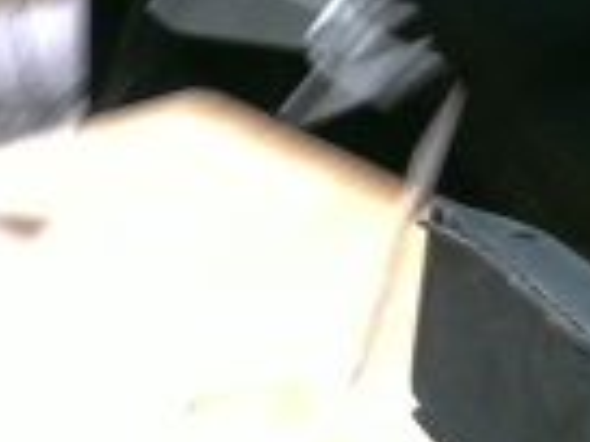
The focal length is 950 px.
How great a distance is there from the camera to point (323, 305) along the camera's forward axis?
1.856ft

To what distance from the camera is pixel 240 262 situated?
590 mm

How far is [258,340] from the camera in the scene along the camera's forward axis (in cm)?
52.3

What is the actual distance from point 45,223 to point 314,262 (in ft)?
0.56

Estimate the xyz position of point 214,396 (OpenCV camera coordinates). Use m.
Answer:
(-0.041, 0.088, 0.473)

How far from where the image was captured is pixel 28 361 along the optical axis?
0.46 meters

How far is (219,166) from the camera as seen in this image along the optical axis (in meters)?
0.70

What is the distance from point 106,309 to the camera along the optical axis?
51.8 centimetres

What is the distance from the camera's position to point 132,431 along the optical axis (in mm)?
437

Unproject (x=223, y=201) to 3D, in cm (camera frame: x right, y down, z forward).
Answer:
(-5.1, -1.3, 65.8)

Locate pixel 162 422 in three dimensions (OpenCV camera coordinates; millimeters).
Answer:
(-63, 96, 448)

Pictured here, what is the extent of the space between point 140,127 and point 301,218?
0.17m

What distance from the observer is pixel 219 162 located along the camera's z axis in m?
0.71

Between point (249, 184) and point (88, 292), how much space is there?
192 mm

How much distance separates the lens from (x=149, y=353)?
493 millimetres

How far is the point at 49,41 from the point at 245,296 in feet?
5.17
